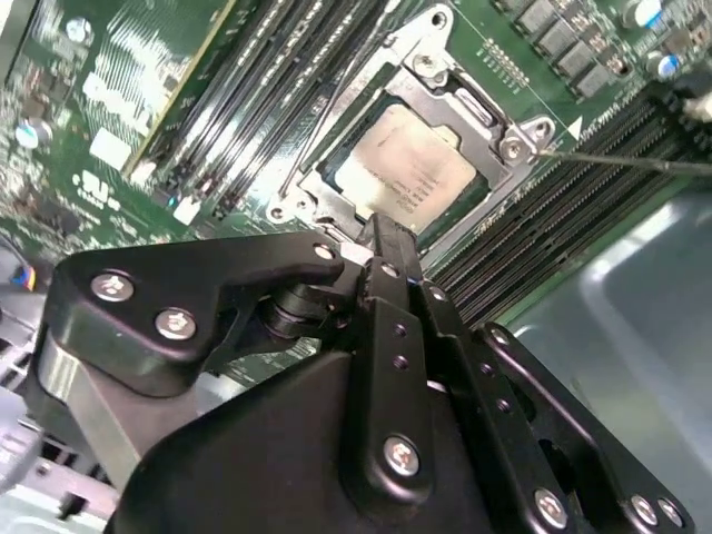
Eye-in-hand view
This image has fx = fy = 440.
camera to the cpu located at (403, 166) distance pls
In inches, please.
Its depth is about 6.7 inches.

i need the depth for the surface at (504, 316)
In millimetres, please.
Maybe 212 millimetres.

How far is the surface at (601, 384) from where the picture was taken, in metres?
0.161 metres, roughly.

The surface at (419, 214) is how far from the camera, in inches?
The surface at (419, 214) sits about 7.1 inches away.

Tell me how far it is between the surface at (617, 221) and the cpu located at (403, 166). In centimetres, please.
Close to 9.7 centimetres.

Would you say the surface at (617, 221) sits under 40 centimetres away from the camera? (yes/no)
Yes.

